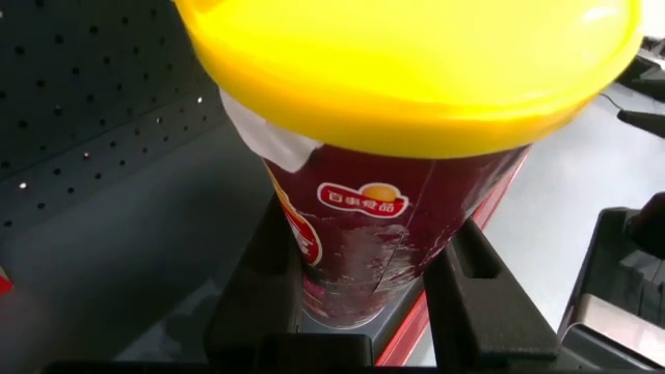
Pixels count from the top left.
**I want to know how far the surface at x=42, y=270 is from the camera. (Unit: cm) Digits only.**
26.4

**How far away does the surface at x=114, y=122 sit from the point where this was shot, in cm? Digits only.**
30.7

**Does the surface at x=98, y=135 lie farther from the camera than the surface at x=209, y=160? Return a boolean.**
false

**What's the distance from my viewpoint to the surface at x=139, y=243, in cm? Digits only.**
29.2

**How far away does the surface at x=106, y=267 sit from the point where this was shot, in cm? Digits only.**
27.4

